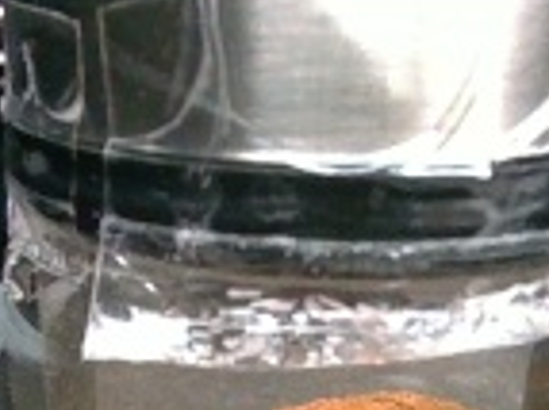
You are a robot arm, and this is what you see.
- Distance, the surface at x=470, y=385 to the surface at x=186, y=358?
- 2.1 centimeters
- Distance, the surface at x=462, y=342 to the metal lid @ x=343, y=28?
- 2.4 centimeters
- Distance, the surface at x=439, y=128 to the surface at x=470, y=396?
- 2.1 centimeters
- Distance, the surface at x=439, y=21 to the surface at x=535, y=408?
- 3.1 centimeters
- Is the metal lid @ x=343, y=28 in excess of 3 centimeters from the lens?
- yes
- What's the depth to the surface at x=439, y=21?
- 5.6 centimeters
